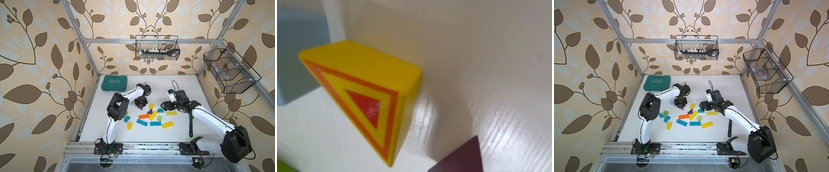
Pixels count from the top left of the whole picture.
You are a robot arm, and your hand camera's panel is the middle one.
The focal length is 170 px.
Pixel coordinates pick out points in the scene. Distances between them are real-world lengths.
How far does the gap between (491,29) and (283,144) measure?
154 millimetres

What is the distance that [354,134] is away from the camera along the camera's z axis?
0.374 feet

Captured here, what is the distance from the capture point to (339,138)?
119 millimetres

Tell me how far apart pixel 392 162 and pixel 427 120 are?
0.099 ft

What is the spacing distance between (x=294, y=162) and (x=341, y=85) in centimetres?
11.1

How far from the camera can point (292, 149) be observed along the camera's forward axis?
0.444ft

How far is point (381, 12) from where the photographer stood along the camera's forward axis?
0.083m

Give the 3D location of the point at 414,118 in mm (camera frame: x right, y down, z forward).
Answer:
(1, 18, 99)

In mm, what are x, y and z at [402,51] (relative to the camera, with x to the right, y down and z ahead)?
(-5, -15, 86)

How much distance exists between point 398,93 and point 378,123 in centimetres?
1.6

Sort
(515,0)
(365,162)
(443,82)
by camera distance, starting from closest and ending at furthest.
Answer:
(515,0) < (443,82) < (365,162)

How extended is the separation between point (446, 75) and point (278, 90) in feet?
0.219

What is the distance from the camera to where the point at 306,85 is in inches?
3.30

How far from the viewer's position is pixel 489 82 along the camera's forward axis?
79 millimetres

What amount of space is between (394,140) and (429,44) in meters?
0.044

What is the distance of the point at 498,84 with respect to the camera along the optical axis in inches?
3.09

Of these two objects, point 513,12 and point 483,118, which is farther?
point 483,118

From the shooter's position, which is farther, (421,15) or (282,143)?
(282,143)

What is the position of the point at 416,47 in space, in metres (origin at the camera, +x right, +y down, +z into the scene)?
(0.002, -0.017, 0.083)

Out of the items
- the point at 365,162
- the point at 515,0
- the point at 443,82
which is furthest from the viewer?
the point at 365,162

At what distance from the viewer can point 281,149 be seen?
13.8 centimetres

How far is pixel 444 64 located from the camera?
0.083m
